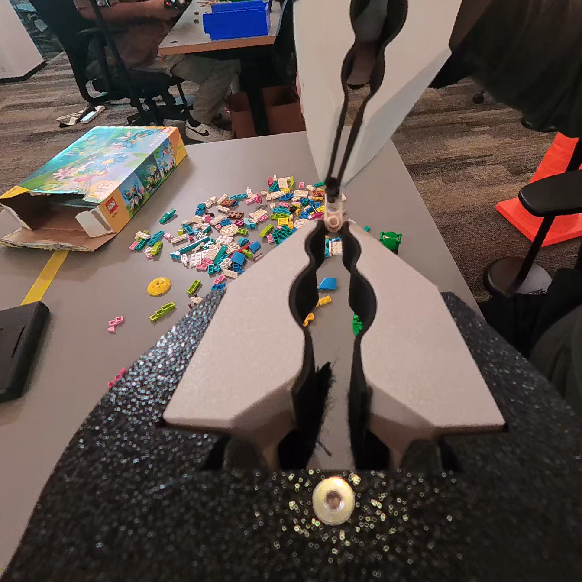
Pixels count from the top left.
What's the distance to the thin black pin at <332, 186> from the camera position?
About 5.0 in.
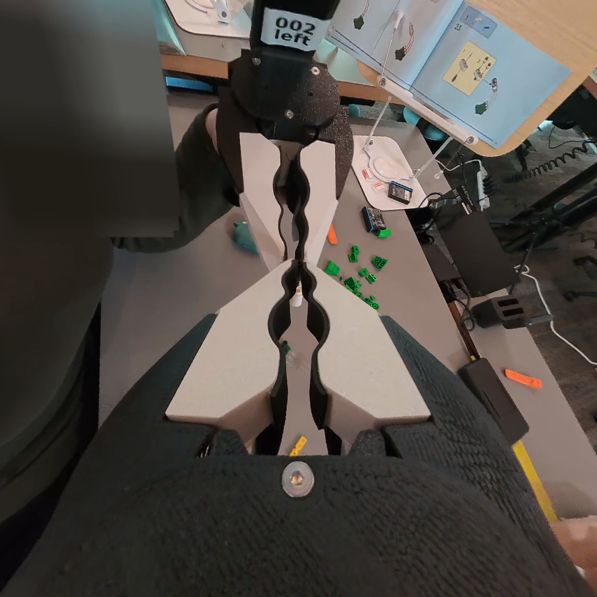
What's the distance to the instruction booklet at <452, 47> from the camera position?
About 16.7 in.
